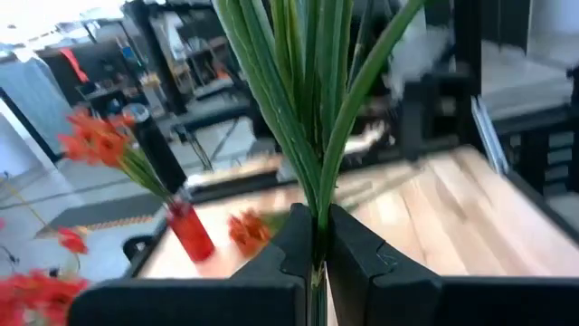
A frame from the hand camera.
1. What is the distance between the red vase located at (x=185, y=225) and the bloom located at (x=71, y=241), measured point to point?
23.9 centimeters
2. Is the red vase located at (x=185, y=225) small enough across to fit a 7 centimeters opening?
yep
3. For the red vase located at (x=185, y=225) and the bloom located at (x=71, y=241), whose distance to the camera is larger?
the red vase
